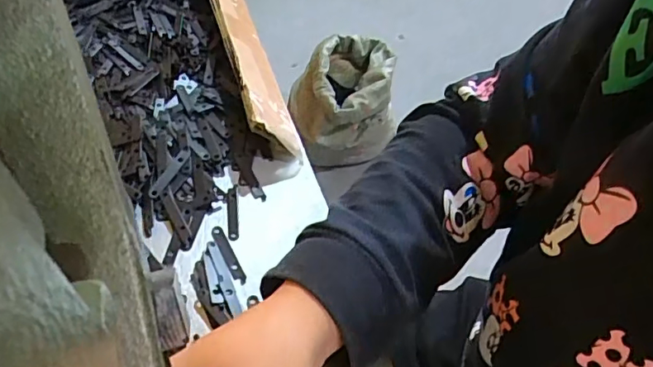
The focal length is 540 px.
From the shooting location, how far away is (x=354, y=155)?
1495mm

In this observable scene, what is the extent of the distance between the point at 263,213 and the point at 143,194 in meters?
0.097

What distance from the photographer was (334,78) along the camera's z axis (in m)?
1.510

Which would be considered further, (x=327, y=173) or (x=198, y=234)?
(x=327, y=173)

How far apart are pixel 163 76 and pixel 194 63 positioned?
0.034 meters

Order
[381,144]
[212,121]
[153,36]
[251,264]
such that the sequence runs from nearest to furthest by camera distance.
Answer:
[251,264], [212,121], [153,36], [381,144]

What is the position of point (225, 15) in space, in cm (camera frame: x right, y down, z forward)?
(-10.3, -17.1, 54.7)

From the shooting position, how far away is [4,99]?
0.133m

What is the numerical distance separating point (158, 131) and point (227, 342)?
0.260 metres

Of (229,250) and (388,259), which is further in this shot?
(229,250)

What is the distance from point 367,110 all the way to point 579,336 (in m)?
1.094

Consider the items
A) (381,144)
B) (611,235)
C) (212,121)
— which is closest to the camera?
(611,235)

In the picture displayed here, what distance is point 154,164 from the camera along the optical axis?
448 mm

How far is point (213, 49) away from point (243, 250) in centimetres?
24.7

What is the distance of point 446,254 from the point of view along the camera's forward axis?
0.343 m

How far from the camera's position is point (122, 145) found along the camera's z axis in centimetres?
45.9

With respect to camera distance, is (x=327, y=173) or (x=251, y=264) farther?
(x=327, y=173)

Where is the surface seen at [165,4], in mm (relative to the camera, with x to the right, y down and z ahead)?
(-181, -201, 604)

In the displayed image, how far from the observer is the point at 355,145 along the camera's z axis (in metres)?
1.402

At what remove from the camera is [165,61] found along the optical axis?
21.42 inches

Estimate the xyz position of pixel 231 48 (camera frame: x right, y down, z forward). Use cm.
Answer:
(-8.7, -12.4, 49.2)

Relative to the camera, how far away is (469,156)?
355 mm

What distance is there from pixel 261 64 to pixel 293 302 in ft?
1.014
